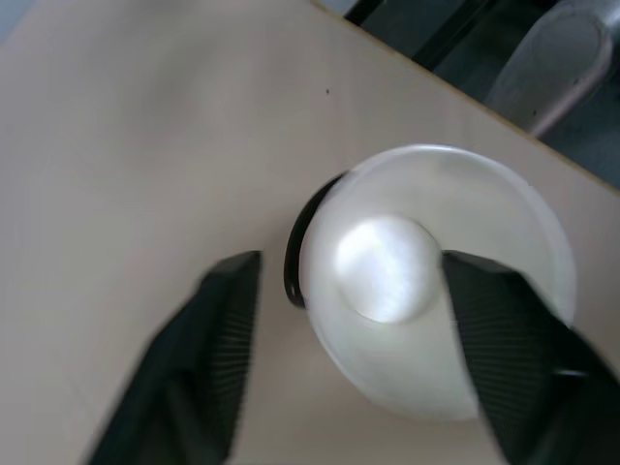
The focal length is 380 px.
<question>depth from camera for the spot at pixel x=396, y=231
In centimetres, please.</question>
<answer>Depth: 19.2cm.</answer>
<question>Is the spot at pixel x=392, y=232 less than 46cm away from where the picture was taken? Answer yes or no.</question>
<answer>Yes</answer>
<question>The spot at pixel x=347, y=248 vs the spot at pixel x=516, y=286: is the first one nearer the camera? Answer yes or no.</question>
<answer>No</answer>
<question>Are the camera and the spot at pixel x=507, y=294 separated by more than 5cm? Answer yes or no.</question>
<answer>Yes</answer>
